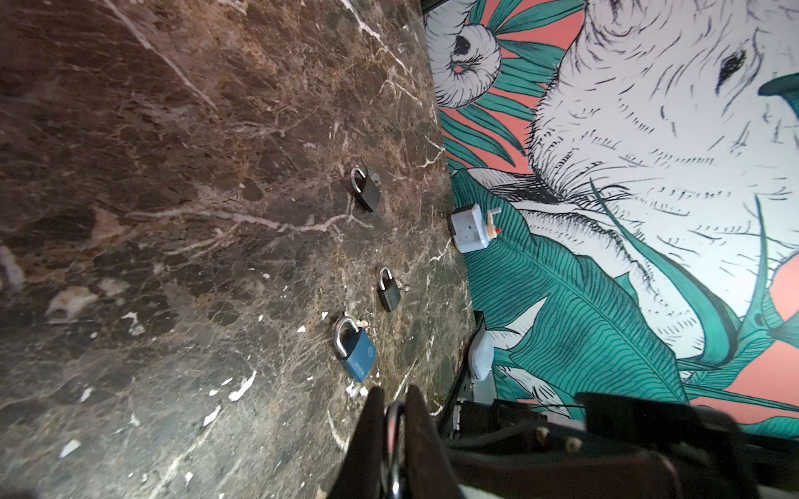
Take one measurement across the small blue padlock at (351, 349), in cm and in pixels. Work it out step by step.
Physical size ≈ 3.6 cm
Edge pixels: (339, 356), (370, 339)
Size in pixels = sqrt((370 - 339)^2 + (356 - 339)^2) = 35 px
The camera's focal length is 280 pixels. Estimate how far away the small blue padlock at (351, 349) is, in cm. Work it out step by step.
Depth = focal length * physical size / size in pixels = 280 * 3.6 / 35 = 28.8 cm
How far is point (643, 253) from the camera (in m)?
0.569
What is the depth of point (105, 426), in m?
0.133
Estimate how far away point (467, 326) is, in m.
0.631
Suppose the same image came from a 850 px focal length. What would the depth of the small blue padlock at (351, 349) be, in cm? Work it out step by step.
Depth = focal length * physical size / size in pixels = 850 * 3.6 / 35 = 87.4 cm
